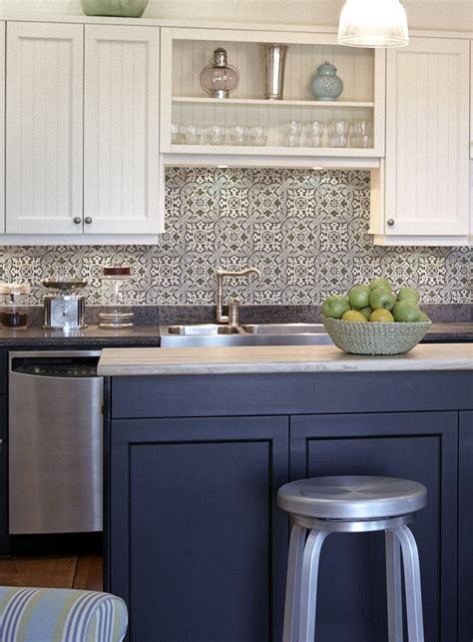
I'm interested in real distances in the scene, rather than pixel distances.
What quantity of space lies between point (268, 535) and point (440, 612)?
1.87ft

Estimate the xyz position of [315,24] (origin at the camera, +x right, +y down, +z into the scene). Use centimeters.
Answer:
(39, -147, 518)

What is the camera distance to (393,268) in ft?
17.8

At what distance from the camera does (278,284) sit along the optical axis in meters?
5.33

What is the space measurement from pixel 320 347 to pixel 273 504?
0.62 meters

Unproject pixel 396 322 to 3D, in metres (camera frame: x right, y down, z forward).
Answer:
(0.48, 0.01, 3.11)

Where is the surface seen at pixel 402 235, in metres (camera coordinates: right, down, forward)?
(0.81, -0.42, 5.05)

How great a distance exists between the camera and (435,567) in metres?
3.10

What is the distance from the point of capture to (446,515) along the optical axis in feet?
10.2

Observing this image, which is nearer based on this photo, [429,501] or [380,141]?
[429,501]

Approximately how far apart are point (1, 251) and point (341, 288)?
173 cm

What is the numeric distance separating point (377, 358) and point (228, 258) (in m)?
2.31

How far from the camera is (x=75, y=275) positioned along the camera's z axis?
204 inches

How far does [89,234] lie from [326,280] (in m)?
1.27

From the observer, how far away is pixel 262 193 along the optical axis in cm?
528

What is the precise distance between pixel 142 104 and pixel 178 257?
2.68 ft

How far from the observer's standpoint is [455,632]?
3107 millimetres

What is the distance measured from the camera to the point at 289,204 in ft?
17.4

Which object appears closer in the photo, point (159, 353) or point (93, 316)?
point (159, 353)

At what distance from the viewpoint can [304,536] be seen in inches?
105

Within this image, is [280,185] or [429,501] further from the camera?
[280,185]
